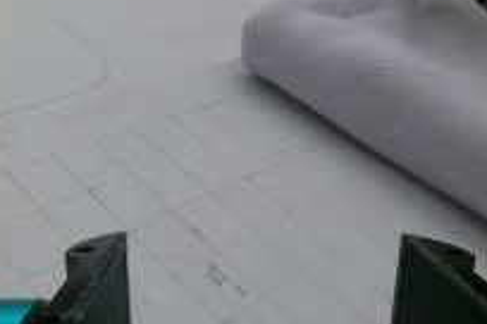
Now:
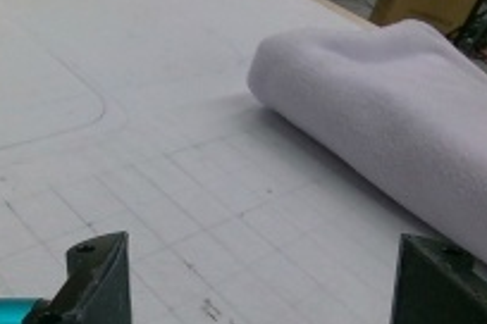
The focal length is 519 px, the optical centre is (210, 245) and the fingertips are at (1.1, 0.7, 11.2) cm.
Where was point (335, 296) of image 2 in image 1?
[348, 259]
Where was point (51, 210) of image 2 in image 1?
[50, 177]
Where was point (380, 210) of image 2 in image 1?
[393, 174]
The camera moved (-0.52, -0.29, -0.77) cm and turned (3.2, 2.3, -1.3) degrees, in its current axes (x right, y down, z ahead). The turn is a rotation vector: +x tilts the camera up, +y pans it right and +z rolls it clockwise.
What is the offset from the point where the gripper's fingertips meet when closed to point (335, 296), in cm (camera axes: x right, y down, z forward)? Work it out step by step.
Match in image 1: (348, 259)
Lens distortion: small
With the camera's turn undone = (348, 259) rotated by (-3.2, -2.3, 1.3) degrees = (326, 291)
Shift in x = 326 - 335 = -9 px, too small to triangulate
Depth ≈ 19.8 cm
Right of the camera = (x - centre x) · depth / focal length = (335 - 210) · 19.8 / 519 = 4.8 cm
Down from the camera = (y - centre y) · depth / focal length = (296 - 245) · 19.8 / 519 = 1.9 cm
Offset = (right, down, depth) - fingertips = (4.8, 1.9, 19.8) - (1.1, 0.7, 11.2) = (3.7, 1.2, 8.6) cm
Would the fingertips close on that exact spot? no
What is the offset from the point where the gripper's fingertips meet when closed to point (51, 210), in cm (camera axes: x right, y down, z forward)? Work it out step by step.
Match in image 1: (50, 177)
Lens distortion: small
With the camera's turn undone = (50, 177) rotated by (-3.2, -2.3, 1.3) degrees = (29, 202)
Shift in x = 29 - 51 = -22 px
Pixels from centre = 29 - 210 = -181 px
Depth = (focal length · move right - pixels from centre · move ahead) / shift = (519 · (-0.52) - (-181) · (-0.77)) / (-22) = (-269.88 - 139.37) / (-22) = -409.25 / (-22) = 18.6 cm
Right of the camera = (x - centre x) · depth / focal length = (51 - 210) · 18.6 / 519 = -5.7 cm
Down from the camera = (y - centre y) · depth / focal length = (210 - 245) · 18.6 / 519 = -1.3 cm
Offset = (right, down, depth) - fingertips = (-5.7, -1.3, 18.6) - (1.1, 0.7, 11.2) = (-6.8, -2.0, 7.4) cm
Would the fingertips close on that exact spot? no
